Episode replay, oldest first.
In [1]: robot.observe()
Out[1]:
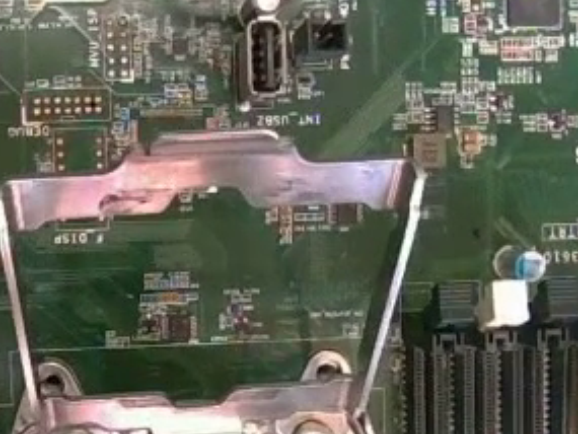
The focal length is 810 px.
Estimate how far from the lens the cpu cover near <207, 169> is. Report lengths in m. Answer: Approximately 0.160 metres
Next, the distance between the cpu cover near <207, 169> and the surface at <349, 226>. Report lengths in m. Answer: Approximately 0.031 metres
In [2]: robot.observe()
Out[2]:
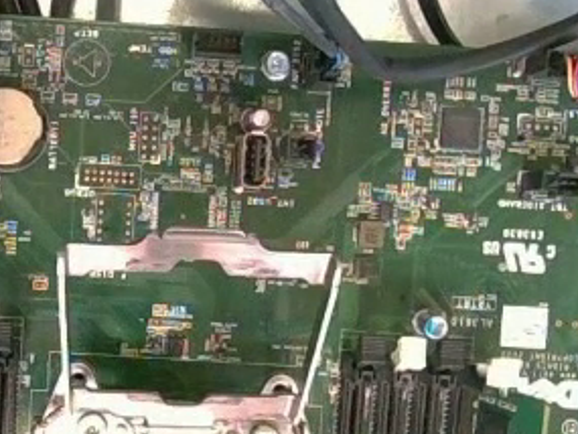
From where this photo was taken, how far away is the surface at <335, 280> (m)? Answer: Approximately 0.218 metres
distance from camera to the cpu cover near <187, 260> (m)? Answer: Approximately 0.214 metres
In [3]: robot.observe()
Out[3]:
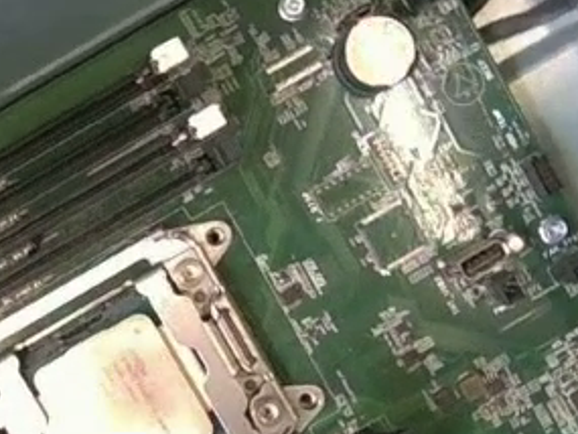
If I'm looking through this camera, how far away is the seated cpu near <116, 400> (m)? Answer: Approximately 0.222 metres
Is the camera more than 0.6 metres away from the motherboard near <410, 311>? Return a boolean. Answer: False
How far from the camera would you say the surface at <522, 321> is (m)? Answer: Approximately 0.253 metres
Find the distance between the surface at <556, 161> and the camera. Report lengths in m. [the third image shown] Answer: Approximately 0.269 metres
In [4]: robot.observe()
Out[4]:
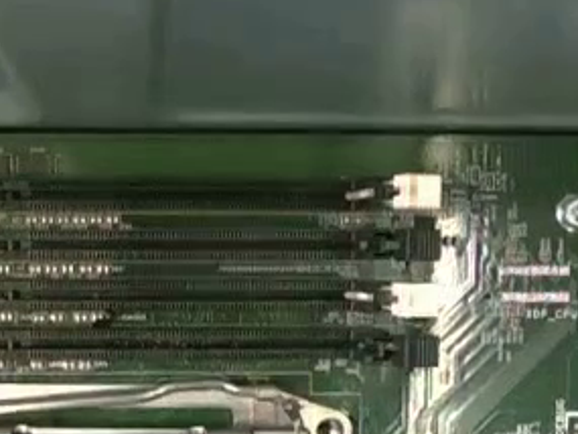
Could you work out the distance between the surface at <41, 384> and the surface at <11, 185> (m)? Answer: Approximately 0.042 metres
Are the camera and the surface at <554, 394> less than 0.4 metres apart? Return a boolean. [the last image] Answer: True
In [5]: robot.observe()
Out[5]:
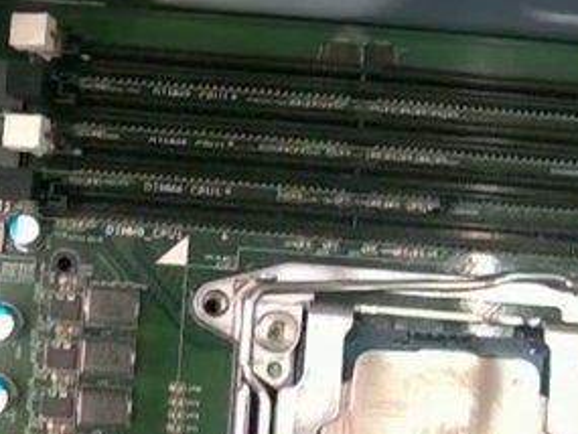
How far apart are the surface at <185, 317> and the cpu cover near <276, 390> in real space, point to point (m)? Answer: Approximately 0.024 metres
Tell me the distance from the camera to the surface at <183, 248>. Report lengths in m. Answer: Approximately 0.169 metres
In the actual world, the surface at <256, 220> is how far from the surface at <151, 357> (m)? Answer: Approximately 0.036 metres
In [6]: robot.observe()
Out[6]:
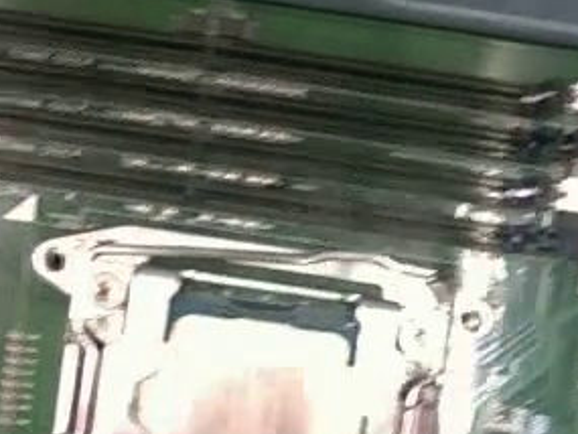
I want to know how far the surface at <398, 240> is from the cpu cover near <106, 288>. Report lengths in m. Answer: Approximately 0.066 metres
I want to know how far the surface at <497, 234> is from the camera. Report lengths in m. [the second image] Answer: Approximately 0.235 metres
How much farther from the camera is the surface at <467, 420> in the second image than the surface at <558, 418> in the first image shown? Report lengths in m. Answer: 0.052 metres
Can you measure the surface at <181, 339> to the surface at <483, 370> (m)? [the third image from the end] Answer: Approximately 0.065 metres
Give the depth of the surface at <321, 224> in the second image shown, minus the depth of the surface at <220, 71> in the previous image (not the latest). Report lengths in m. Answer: 0.050 metres
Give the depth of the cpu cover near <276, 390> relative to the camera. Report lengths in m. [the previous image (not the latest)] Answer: Approximately 0.165 metres
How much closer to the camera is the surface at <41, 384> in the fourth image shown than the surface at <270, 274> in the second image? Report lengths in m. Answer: 0.061 metres
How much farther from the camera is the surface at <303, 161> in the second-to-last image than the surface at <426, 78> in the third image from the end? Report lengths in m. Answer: 0.040 metres
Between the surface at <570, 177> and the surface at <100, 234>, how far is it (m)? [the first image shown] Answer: Approximately 0.097 metres
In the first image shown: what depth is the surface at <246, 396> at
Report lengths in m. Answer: Approximately 0.161 metres
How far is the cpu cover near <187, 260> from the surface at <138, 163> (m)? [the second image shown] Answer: Approximately 0.029 metres
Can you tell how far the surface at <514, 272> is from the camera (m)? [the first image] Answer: Approximately 0.174 metres
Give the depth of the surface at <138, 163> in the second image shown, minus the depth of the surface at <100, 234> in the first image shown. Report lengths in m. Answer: 0.059 metres
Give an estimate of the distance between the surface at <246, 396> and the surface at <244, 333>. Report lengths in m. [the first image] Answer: Approximately 0.013 metres
